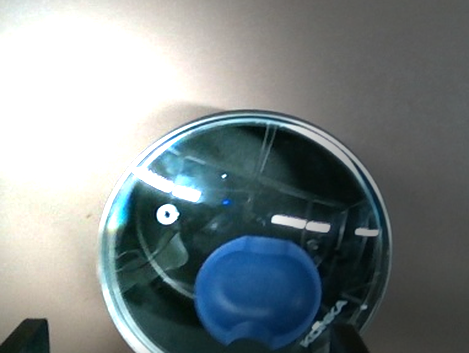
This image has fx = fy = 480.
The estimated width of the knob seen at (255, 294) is 6.0 cm.
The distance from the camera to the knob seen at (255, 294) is 22.4 cm.
